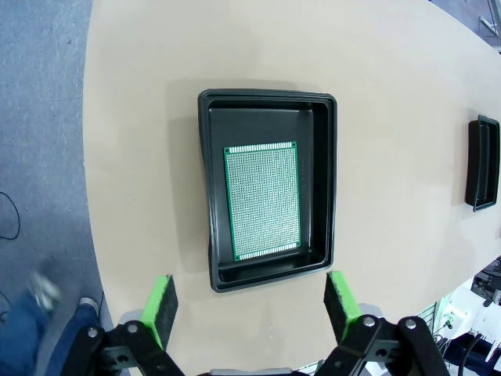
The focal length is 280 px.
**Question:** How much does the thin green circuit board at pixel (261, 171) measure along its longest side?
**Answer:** 11.9 centimetres.

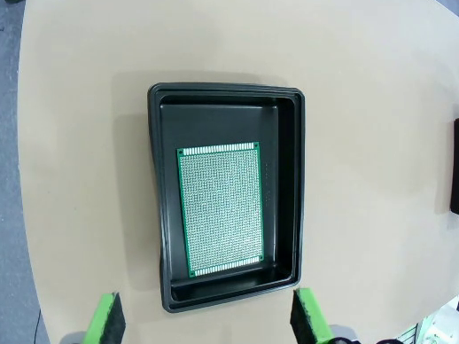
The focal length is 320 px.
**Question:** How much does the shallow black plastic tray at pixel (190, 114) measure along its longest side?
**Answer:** 18.8 centimetres.

